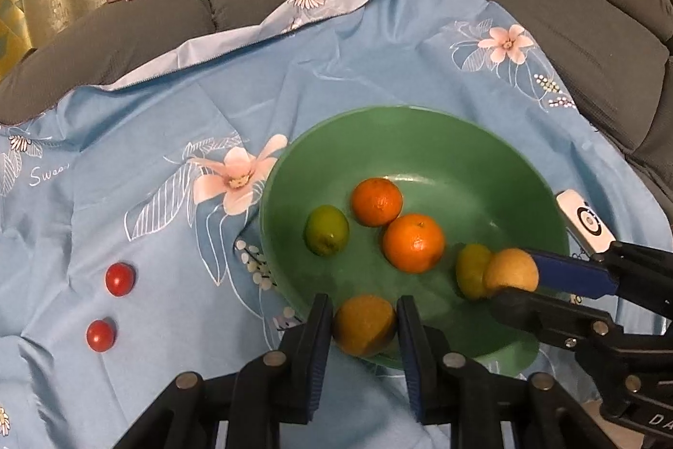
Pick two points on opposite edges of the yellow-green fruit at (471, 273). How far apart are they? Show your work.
Physical span ≈ 4.3 cm
Endpoints: (467, 299), (476, 243)
Apparent span = √((476 − 467)² + (299 − 243)²) = 57 px
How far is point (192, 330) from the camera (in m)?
0.190
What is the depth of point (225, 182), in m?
0.240
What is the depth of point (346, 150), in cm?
23.6
